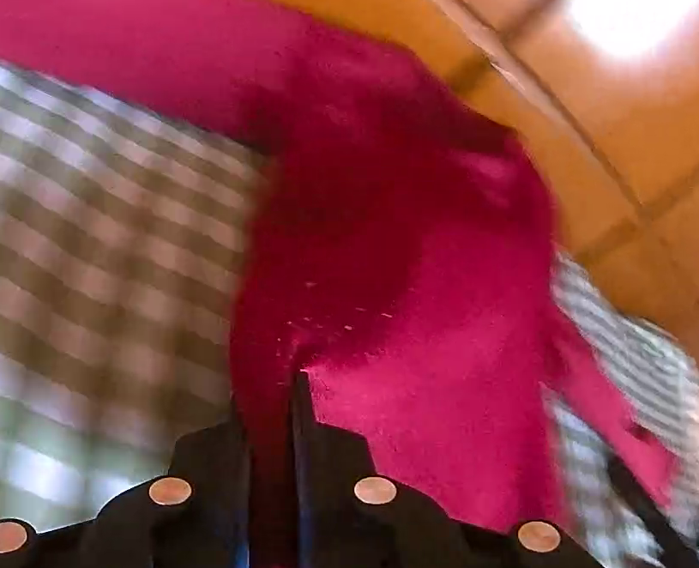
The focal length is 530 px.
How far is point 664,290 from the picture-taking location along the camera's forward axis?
0.850 metres

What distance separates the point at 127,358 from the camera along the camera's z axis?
0.621ft

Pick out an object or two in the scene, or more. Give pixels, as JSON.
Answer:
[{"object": "red garment", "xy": [392, 236]}]

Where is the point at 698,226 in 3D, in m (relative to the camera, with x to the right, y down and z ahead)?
(0.588, -0.085, 0.737)

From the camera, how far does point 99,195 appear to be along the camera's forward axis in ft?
0.718

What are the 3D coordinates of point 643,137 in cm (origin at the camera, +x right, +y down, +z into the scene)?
(39.9, -18.5, 60.7)

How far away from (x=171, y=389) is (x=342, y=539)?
141 millimetres

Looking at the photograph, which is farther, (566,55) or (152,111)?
(566,55)

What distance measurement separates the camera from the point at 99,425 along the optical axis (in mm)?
167

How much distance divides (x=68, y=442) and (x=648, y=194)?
0.772 metres

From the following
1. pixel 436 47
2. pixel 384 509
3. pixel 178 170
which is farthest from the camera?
pixel 436 47

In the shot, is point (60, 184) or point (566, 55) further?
point (566, 55)

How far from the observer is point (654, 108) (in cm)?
57.4

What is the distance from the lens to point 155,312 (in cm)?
21.1

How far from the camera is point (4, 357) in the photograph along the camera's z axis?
0.496ft

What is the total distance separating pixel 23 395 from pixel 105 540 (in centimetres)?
11.6

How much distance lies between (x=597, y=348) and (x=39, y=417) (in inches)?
24.43

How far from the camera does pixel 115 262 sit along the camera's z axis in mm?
208
